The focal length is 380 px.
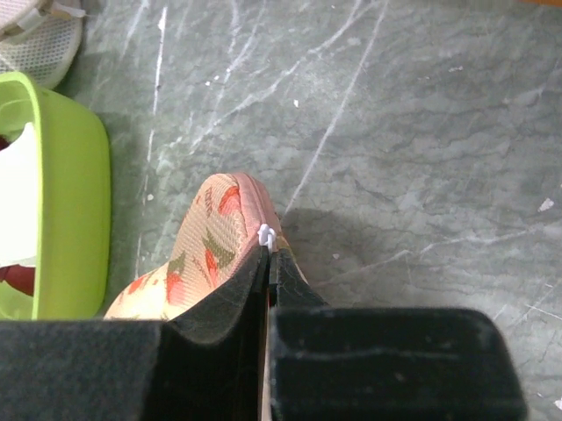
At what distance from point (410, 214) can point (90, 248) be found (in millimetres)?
307

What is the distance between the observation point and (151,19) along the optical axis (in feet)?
1.185

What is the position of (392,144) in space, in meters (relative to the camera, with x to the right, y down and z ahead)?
(0.066, -0.039, 0.225)

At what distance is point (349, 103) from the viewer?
24.0cm

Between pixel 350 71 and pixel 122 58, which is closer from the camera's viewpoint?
pixel 350 71

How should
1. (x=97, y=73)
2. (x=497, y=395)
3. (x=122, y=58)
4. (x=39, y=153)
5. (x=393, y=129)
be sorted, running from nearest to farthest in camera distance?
(x=497, y=395) < (x=393, y=129) < (x=39, y=153) < (x=122, y=58) < (x=97, y=73)

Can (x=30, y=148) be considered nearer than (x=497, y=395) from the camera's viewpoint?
No

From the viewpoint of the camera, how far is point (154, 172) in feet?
1.182

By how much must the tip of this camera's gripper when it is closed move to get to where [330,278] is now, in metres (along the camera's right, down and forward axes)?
(0.036, 0.027, 0.101)

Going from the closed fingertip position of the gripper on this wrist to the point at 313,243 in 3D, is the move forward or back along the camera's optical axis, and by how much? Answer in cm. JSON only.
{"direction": "forward", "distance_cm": 10.8}

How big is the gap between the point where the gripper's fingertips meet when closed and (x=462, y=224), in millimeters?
114

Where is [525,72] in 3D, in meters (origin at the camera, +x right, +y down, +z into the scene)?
(0.121, -0.068, 0.184)

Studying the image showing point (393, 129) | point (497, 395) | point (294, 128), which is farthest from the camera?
point (294, 128)

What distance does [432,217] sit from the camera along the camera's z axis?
0.693ft

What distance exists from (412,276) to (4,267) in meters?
0.489

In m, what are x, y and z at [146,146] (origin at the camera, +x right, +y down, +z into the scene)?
(-0.130, -0.061, 0.368)

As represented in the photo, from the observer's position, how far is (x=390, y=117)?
0.225 meters

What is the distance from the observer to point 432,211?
211mm

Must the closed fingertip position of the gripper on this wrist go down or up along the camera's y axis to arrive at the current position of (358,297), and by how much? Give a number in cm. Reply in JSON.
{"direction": "down", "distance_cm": 3.7}

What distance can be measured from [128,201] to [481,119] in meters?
0.323

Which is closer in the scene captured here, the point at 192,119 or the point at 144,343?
the point at 144,343

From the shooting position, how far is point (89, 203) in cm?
36.9

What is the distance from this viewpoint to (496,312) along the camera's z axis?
0.193 meters

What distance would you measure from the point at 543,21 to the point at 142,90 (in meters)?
0.325

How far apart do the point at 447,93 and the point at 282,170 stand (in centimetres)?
11.7

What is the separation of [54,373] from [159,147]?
13.61 inches

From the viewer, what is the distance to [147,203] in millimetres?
367
